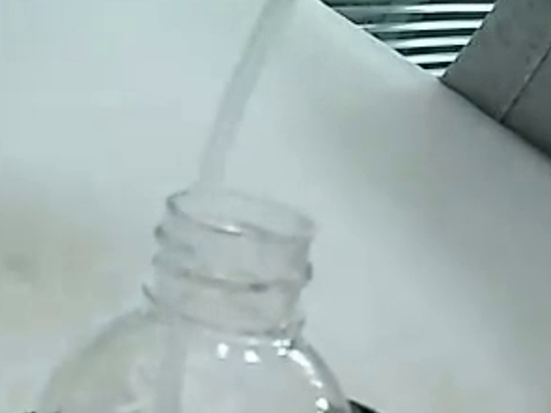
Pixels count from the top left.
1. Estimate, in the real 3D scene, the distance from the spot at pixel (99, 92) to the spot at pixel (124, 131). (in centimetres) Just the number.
3.7
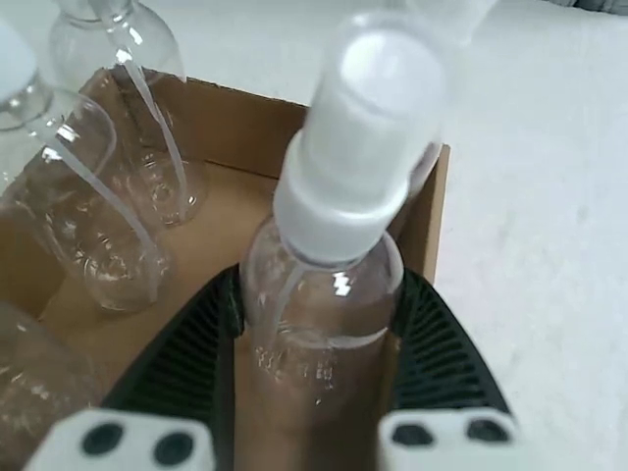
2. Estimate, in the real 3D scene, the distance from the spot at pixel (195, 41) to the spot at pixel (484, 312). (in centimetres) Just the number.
23.8
